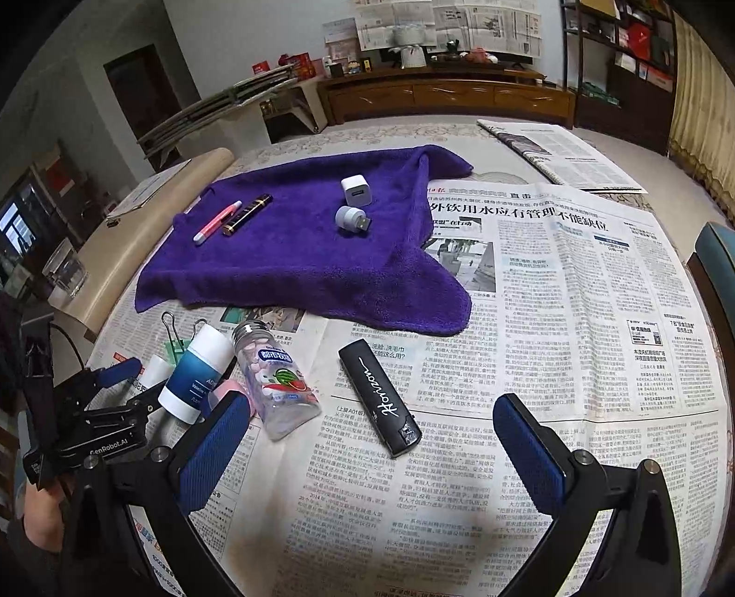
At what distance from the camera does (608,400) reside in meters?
0.13

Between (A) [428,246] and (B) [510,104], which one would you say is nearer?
(A) [428,246]

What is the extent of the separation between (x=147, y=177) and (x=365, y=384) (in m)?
4.03

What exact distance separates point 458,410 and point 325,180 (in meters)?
0.32

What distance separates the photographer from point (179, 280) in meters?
0.25

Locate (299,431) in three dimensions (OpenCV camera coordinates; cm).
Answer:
(-4.5, 8.6, 16.8)

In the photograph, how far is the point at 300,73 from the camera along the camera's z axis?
1614 millimetres

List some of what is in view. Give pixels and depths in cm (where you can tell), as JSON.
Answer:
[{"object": "wooden cabinet", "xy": [450, 96], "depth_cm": 153.4}, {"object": "drinking glass", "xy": [64, 270]}, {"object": "clear candy bottle", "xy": [282, 386]}, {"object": "purple towel", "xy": [292, 256], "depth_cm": 27.0}]

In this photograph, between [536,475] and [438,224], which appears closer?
[536,475]

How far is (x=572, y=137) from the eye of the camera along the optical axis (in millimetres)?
377

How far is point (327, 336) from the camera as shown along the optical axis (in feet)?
0.69

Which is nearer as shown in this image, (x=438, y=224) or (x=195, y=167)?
(x=438, y=224)

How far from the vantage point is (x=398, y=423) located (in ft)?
0.49

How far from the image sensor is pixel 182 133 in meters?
1.13

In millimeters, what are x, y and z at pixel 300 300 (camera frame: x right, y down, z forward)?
(-53, 1, 220)

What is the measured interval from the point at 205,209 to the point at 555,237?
44.8 centimetres

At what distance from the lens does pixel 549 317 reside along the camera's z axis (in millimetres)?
180

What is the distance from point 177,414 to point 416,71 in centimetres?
211.0
